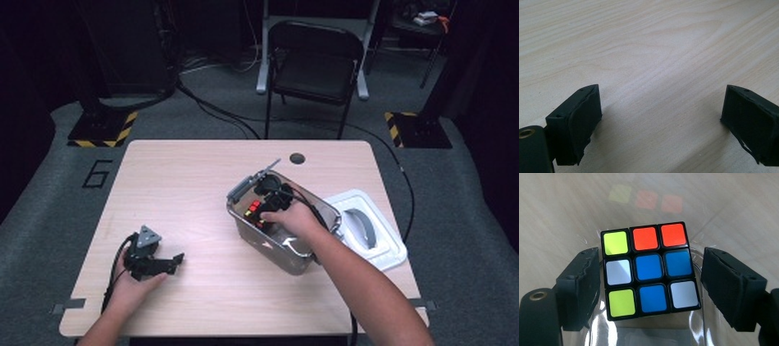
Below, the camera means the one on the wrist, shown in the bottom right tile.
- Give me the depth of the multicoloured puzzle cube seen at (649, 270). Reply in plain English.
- The picture puts the multicoloured puzzle cube seen at (649, 270) at a depth of 10.8 cm.
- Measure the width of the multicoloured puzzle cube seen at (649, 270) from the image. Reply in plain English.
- Side to side, the width of the multicoloured puzzle cube seen at (649, 270) is about 4.6 cm.
